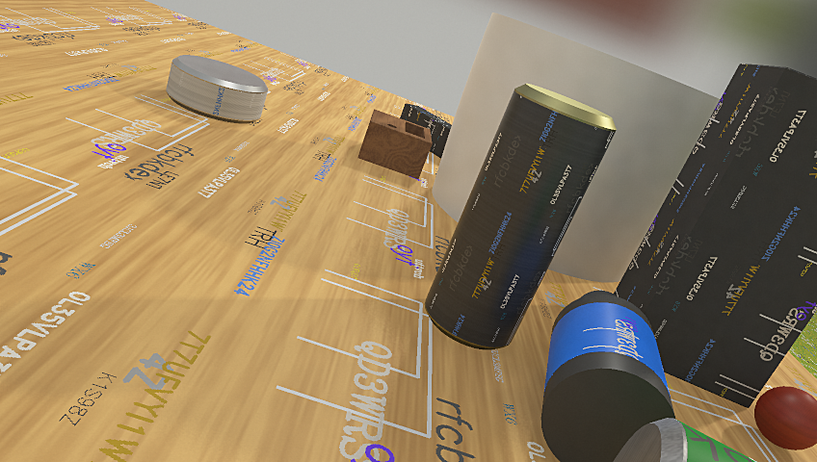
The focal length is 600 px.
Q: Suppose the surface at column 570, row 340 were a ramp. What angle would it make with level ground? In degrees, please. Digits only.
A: 60
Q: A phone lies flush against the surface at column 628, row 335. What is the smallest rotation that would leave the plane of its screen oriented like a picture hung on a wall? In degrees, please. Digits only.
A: 88
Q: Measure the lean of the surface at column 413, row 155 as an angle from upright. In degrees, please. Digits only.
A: 0
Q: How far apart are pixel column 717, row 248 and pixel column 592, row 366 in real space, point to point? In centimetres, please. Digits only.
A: 16
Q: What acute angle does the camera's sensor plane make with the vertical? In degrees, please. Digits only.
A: 20
